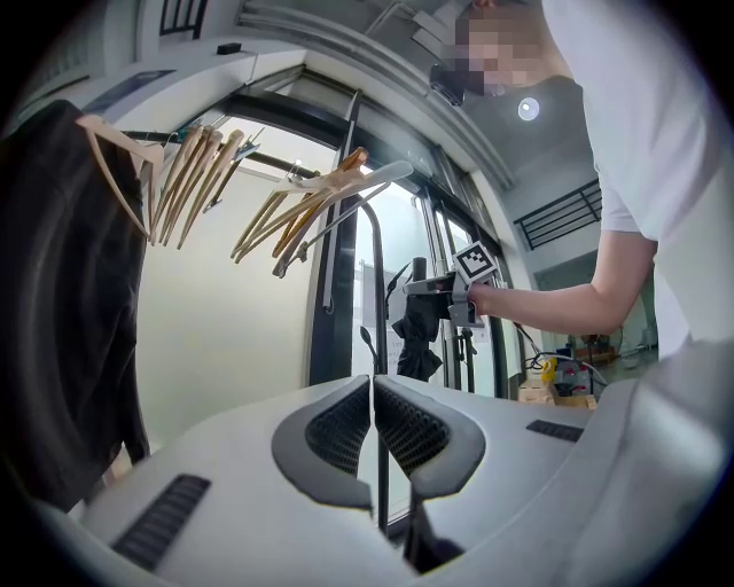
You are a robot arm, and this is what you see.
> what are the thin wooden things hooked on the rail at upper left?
They're clothes hangers, mostly light wood.
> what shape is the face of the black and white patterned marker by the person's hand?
Square
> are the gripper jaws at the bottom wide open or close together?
The tips are close together, with only a narrow gap between them.
> Checking: how far is the umbrella at <415, 335> from my camera right now, in cm?
35.3 cm
